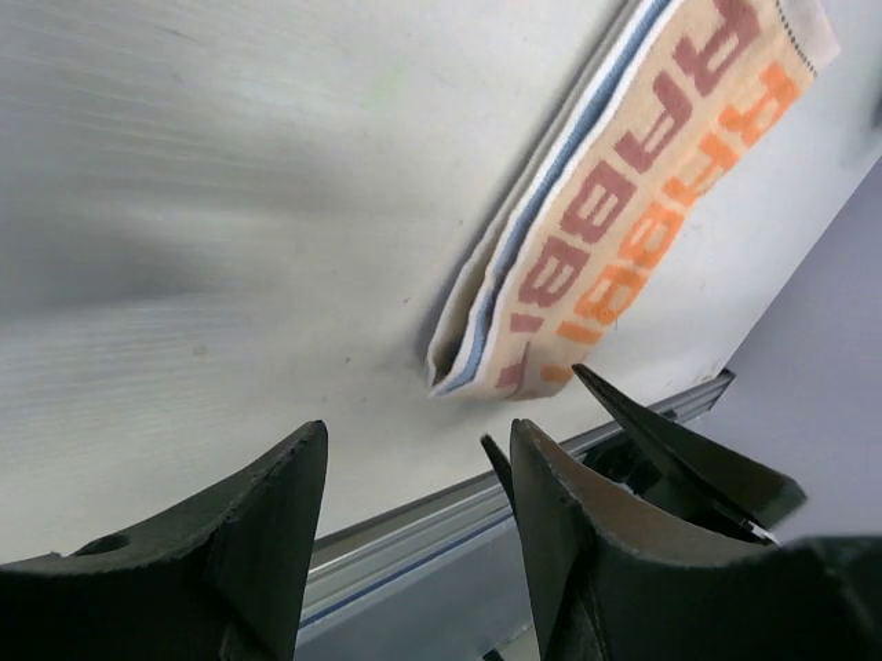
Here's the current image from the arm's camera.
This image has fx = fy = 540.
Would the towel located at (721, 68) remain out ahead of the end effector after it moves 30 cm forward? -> no
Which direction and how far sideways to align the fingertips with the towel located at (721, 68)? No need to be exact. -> right by 0.14 m
